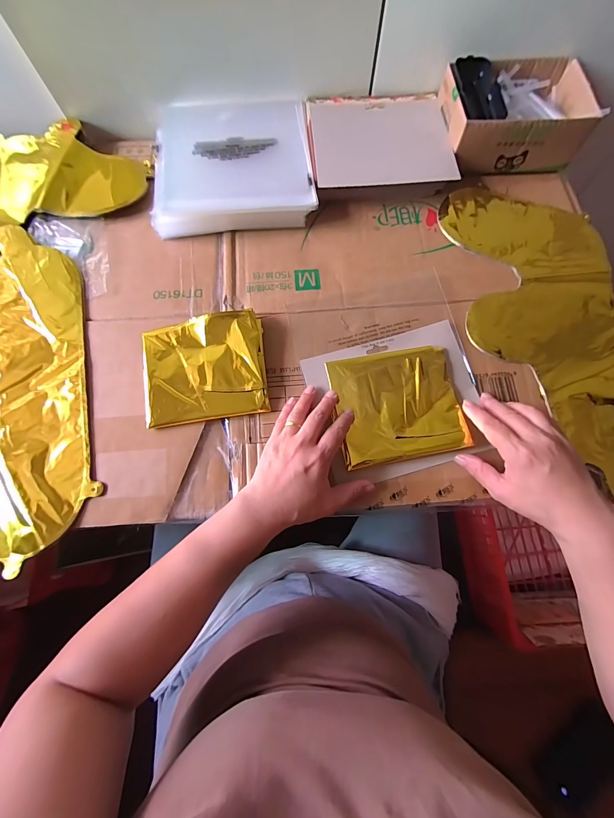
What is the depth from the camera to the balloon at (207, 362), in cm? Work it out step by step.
Edge pixels: (144, 378), (265, 360)
True size across the line of sight ~ 14.3 cm
Apparent size = sqrt((265 - 144)**2 + (378 - 360)**2) = 122 px
Focal length ~ 330 px
Depth = focal length * true size / apparent size = 330 * 14.3 / 122 = 38.7 cm
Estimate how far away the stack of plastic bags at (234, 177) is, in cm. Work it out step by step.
Edge pixels: (155, 169), (312, 169)
True size across the line of sight ~ 22.7 cm
Apparent size = 312 - 155 = 157 px
Depth = focal length * true size / apparent size = 330 * 22.7 / 157 = 47.7 cm
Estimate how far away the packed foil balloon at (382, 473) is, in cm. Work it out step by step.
Edge pixels: (305, 384), (458, 341)
True size across the line of sight ~ 18.8 cm
Apparent size = sqrt((458 - 305)**2 + (384 - 341)**2) = 159 px
Depth = focal length * true size / apparent size = 330 * 18.8 / 159 = 39.0 cm
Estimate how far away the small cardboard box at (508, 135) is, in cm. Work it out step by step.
Edge pixels: (443, 115), (604, 115)
True size across the line of sight ~ 23.1 cm
Apparent size = 604 - 443 = 161 px
Depth = focal length * true size / apparent size = 330 * 23.1 / 161 = 47.3 cm
